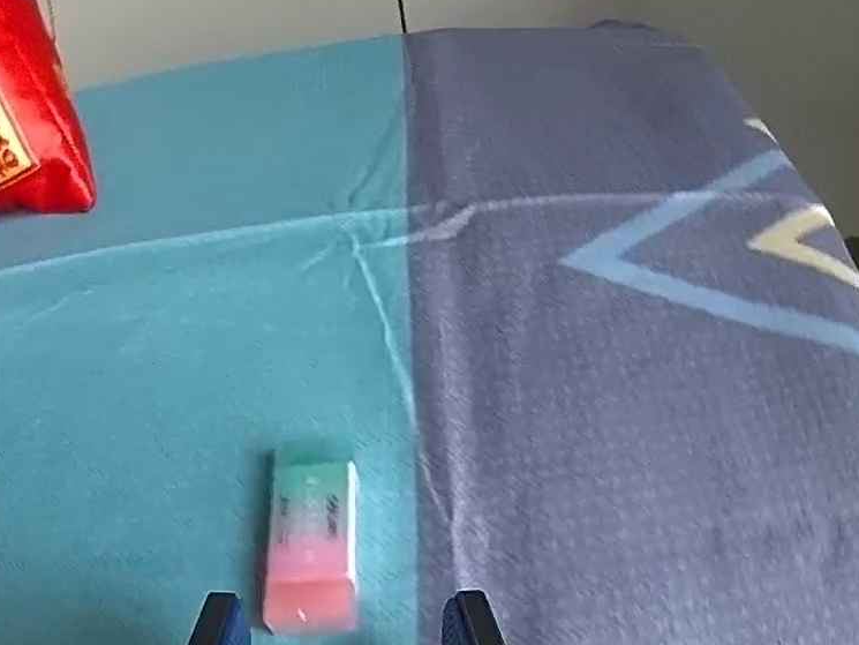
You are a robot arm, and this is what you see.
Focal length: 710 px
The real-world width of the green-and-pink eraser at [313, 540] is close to 20 mm.
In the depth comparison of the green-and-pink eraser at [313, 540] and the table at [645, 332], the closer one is the green-and-pink eraser.
